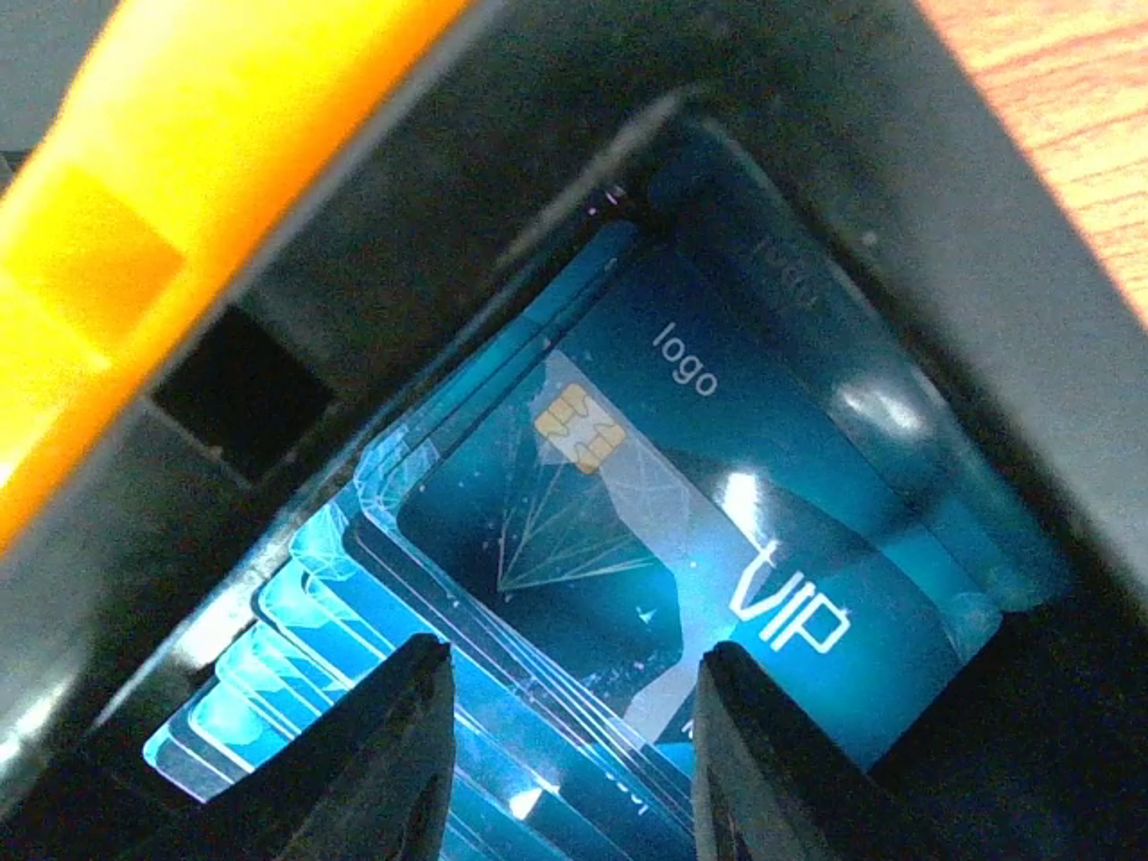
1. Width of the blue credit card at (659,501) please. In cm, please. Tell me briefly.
roughly 5.4 centimeters
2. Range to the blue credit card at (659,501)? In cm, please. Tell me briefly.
About 10.2 centimeters from the camera.
